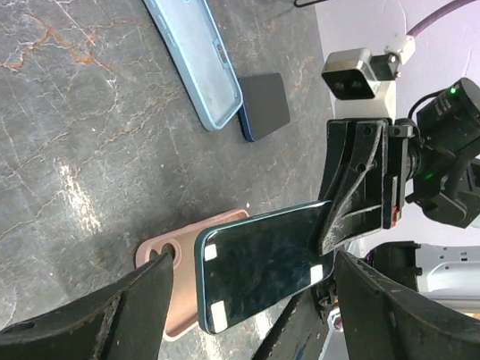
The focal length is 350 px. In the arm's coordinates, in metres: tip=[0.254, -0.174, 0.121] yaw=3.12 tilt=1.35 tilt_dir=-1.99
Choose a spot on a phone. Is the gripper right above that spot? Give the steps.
Phone: pixel (255, 262)
Going straight down, the gripper lands at: (82, 271)
Gap right in the image ≈ 0.077 m
Gap up in the image ≈ 0.009 m
Image right, in the arm's axes = (cos(yaw), sin(yaw)) = (cos(3.12), sin(3.12)) = (-1.000, 0.022)
Image up, in the arm's axes = (-sin(yaw), cos(yaw)) = (-0.022, -1.000)
Move = gap right × image right + gap up × image up = 0.077 × (-1.000, 0.022) + 0.009 × (-0.022, -1.000) = (-0.077, -0.007) m
Target = tip + move = (0.254, -0.174) + (-0.077, -0.007) = (0.177, -0.181) m
Distance to move = √((-0.077)² + (-0.007)²) = 0.077 m
Lined up (within 0.02 m)? 0.077 ≥ 0.02, so no
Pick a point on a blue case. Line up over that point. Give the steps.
Blue case: pixel (185, 23)
Going straight down, the gripper lands at: (82, 271)
Gap right in the image ≈ 0.063 m
Gap up in the image ≈ 0.222 m
Image right, in the arm's axes = (cos(yaw), sin(yaw)) = (cos(3.12), sin(3.12)) = (-1.000, 0.022)
Image up, in the arm's axes = (-sin(yaw), cos(yaw)) = (-0.022, -1.000)
Move = gap right × image right + gap up × image up = 0.063 × (-1.000, 0.022) + 0.222 × (-0.022, -1.000) = (-0.068, -0.221) m
Target = tip + move = (0.254, -0.174) + (-0.068, -0.221) = (0.186, -0.395) m
Distance to move = √((-0.068)² + (-0.221)²) = 0.231 m
Lined up to begin with (within 0.02 m)? 0.231 ≥ 0.02, so no
